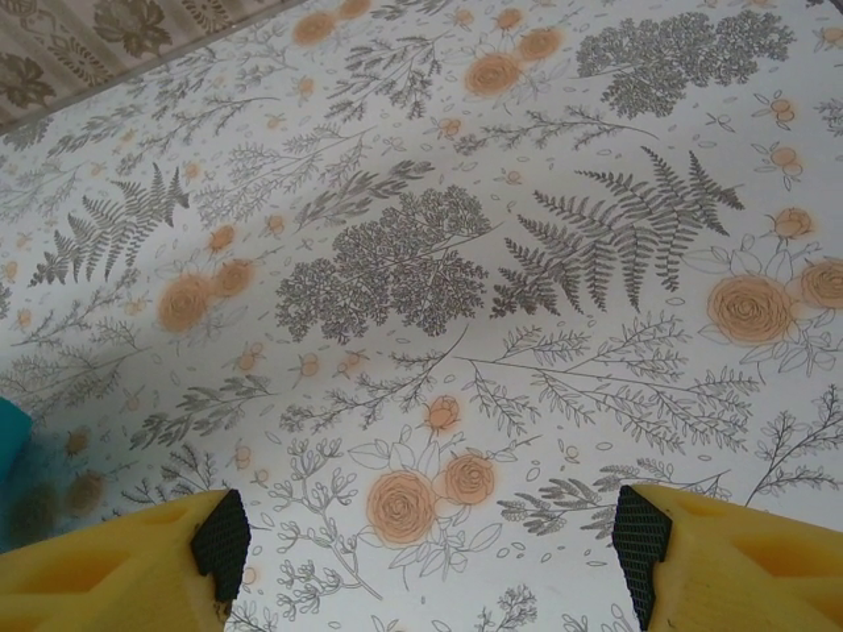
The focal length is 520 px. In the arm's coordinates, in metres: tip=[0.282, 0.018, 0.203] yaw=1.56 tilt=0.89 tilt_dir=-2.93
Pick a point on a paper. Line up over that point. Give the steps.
Paper: at (11, 427)
Spot straight below the gripper: (530, 530)
Error right in the picture ≈ -0.342 m
Error up in the picture ≈ 0.072 m
Picture right, in the arm's axes = (cos(yaw), sin(yaw)) = (cos(1.56), sin(1.56)) = (0.011, 1.000)
Picture up, in the arm's axes = (-sin(yaw), cos(yaw)) = (-1.000, 0.011)
Move = error right × picture right + error up × picture up = -0.342 × (0.011, 1.000) + 0.072 × (-1.000, 0.011) = (-0.076, -0.341) m
Target = tip + move = (0.282, 0.018) + (-0.076, -0.341) = (0.206, -0.323) m
Length of the move = √((-0.076)² + (-0.341)²) = 0.349 m
Already lined up (within 0.02 m)? 0.349 ≥ 0.02, so no
